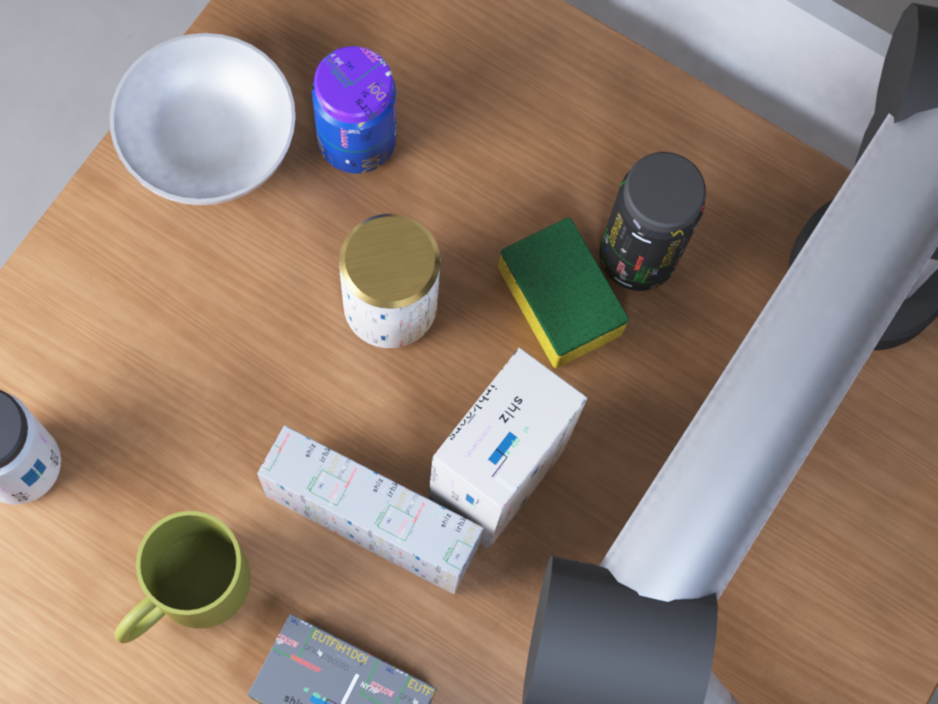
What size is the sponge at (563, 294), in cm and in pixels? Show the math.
Physical span ≈ 10.2 cm
Opposite edges: (530, 234), (594, 348)
Span in the image = √((594 − 530)² + (348 − 234)²) = 131 px
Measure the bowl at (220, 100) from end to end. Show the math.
Physical span ≈ 14.3 cm
Opposite edges: (140, 181), (266, 55)
Span in the image = √((266 − 140)² + (181 − 55)²) = 178 px
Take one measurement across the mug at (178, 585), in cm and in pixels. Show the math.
Physical span ≈ 8.1 cm
Opposite edges: (166, 517), (186, 626)
Span in the image = √((186 − 166)² + (626 − 517)²) = 111 px
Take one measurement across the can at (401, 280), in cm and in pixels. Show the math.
Physical span ≈ 7.1 cm
Opposite edges: (341, 280), (438, 280)
Span in the image = 438 − 341 = 97 px
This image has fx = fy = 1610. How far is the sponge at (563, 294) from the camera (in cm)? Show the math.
Distance from the camera = focal length × physical span ÷ span in the image = 1610 × 10.2 ÷ 131 = 125.4 cm
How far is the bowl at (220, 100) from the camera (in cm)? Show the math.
Distance from the camera = focal length × physical span ÷ span in the image = 1610 × 14.3 ÷ 178 = 129.3 cm
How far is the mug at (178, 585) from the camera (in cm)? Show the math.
Distance from the camera = focal length × physical span ÷ span in the image = 1610 × 8.1 ÷ 111 = 117.5 cm
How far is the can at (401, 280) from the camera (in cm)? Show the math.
Distance from the camera = focal length × physical span ÷ span in the image = 1610 × 7.1 ÷ 97 = 117.8 cm
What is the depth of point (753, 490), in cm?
100.6
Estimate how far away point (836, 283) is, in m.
1.03
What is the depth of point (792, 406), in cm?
101.4
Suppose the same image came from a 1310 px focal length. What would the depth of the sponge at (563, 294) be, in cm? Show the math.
Distance from the camera = focal length × physical span ÷ span in the image = 1310 × 10.2 ÷ 131 = 102.0 cm
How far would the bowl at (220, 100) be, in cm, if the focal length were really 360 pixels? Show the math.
Distance from the camera = focal length × physical span ÷ span in the image = 360 × 14.3 ÷ 178 = 28.9 cm
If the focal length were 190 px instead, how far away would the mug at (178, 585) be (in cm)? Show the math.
Distance from the camera = focal length × physical span ÷ span in the image = 190 × 8.1 ÷ 111 = 13.9 cm
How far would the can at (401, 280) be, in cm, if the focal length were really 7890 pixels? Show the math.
Distance from the camera = focal length × physical span ÷ span in the image = 7890 × 7.1 ÷ 97 = 577.5 cm
